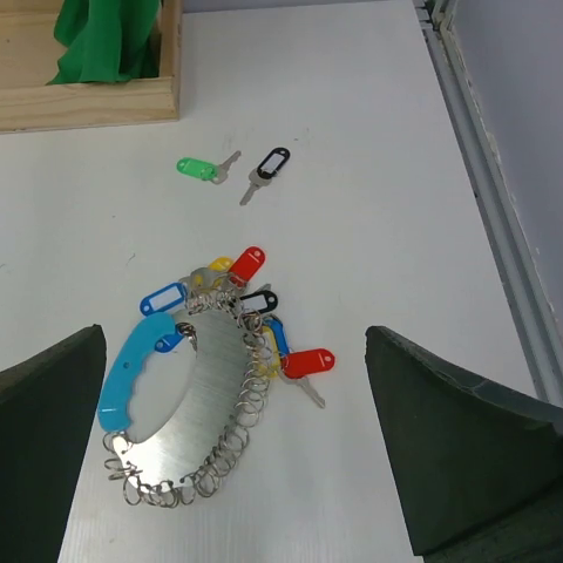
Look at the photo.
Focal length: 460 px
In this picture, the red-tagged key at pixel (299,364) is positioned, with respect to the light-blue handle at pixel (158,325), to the right.
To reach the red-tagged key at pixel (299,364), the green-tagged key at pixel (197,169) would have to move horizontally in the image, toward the right.
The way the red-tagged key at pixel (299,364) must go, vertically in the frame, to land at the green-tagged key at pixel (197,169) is up.
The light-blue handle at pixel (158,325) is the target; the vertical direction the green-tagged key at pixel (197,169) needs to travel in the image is down.
